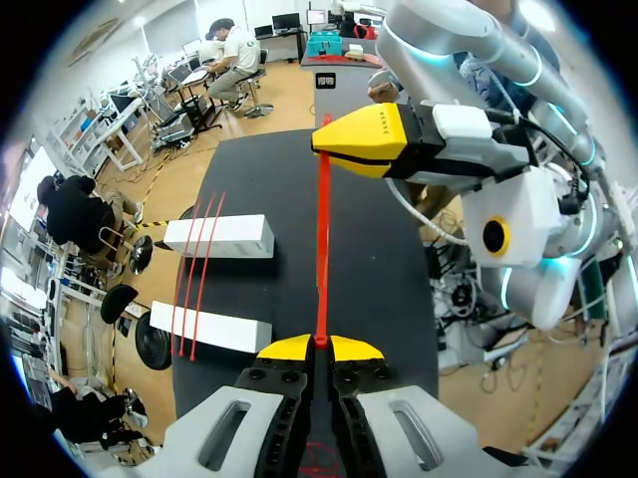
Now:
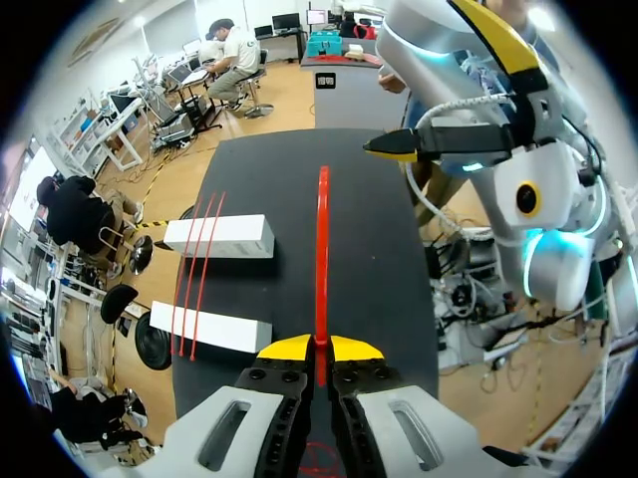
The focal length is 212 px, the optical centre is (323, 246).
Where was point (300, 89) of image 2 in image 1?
[300, 89]
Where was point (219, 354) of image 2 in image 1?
[219, 354]
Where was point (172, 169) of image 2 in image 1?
[172, 169]
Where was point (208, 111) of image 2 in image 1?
[208, 110]
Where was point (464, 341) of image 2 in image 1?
[464, 340]
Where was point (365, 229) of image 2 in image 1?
[365, 229]
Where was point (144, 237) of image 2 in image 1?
[144, 237]
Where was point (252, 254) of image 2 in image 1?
[252, 254]
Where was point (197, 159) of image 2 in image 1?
[197, 159]
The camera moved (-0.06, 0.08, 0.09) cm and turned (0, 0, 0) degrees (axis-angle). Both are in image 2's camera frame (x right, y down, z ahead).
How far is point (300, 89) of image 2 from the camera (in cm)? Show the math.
In image 1: (300, 89)
Lens distortion: too large to triangulate
Estimated depth ≈ 236.3 cm
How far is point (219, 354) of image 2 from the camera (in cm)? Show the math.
In image 1: (219, 354)
Lens distortion: too large to triangulate
Estimated depth ≈ 42.1 cm
